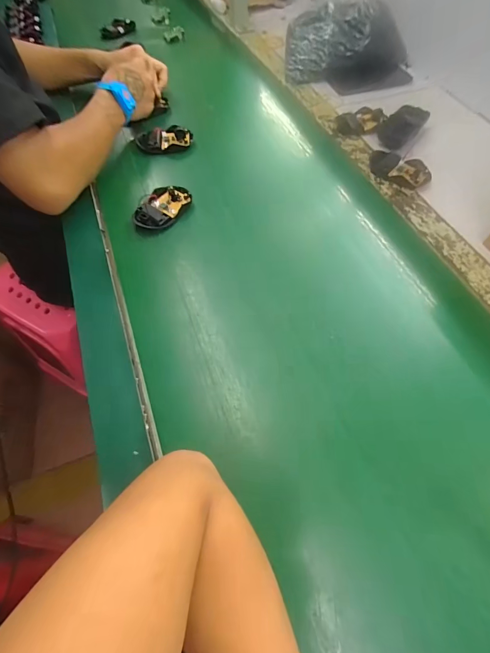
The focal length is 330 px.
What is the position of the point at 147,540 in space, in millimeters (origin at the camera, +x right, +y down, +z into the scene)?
(-55, 120, 187)

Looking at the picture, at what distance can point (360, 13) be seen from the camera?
0.642 metres

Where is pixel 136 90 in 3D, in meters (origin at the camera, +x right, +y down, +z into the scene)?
(-0.185, -0.404, 0.568)

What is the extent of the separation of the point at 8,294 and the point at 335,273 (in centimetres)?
75.1

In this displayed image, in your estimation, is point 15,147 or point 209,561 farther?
point 15,147

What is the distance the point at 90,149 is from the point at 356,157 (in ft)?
1.359

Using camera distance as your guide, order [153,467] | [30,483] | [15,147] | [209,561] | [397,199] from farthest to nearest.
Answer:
1. [30,483]
2. [397,199]
3. [15,147]
4. [153,467]
5. [209,561]

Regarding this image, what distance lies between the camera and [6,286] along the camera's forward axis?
0.797 meters

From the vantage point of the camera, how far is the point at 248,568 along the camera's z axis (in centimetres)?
22.3

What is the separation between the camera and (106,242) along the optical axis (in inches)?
18.83

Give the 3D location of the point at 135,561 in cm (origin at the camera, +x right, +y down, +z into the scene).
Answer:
(-5.7, 12.3, 17.4)

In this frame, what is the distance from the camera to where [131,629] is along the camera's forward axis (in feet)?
0.492

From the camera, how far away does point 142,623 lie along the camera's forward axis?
155 mm

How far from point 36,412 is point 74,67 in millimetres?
971

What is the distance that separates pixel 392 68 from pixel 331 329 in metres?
0.606

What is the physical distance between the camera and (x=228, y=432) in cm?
59.7

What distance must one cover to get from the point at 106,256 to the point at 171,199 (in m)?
0.131

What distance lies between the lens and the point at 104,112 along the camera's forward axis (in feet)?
1.722

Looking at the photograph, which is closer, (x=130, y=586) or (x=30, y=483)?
(x=130, y=586)

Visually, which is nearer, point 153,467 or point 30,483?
point 153,467

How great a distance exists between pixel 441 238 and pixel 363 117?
0.972 feet

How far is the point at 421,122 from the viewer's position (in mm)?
566

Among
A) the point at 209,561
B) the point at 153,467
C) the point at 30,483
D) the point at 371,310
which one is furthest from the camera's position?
the point at 30,483
